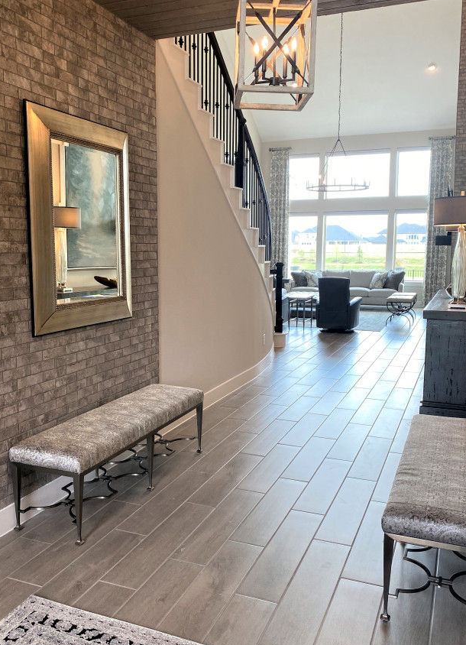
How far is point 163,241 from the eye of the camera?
4.18m

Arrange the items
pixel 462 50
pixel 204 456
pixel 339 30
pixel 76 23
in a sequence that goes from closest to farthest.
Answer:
pixel 76 23
pixel 204 456
pixel 462 50
pixel 339 30

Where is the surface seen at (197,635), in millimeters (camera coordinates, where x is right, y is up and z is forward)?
(-135, -1192, 2078)

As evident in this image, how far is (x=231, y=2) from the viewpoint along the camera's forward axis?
3.21 meters

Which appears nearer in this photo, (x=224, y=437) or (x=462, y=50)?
(x=224, y=437)

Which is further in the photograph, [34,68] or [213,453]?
[213,453]

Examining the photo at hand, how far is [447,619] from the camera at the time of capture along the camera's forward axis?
7.07ft

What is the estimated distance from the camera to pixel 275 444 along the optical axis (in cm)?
410

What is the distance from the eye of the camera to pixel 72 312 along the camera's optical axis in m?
3.23

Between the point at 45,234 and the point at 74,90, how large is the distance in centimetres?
90

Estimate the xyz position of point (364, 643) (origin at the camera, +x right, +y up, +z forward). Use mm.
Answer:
(494, -1201, 2029)

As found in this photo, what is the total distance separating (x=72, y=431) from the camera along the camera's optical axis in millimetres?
2946

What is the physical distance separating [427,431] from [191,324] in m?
2.35

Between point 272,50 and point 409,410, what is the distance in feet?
12.4

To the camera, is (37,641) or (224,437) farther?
(224,437)

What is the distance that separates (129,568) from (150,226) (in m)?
2.38

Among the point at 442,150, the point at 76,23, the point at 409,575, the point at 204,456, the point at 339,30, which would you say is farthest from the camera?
the point at 442,150

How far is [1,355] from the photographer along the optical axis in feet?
9.07

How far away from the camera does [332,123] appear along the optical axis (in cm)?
1276

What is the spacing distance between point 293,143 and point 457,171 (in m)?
6.37

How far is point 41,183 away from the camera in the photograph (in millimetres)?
2913

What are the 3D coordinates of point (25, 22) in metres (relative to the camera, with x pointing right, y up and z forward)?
(-1.06, 1.53, 2.78)

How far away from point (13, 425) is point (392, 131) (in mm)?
12156
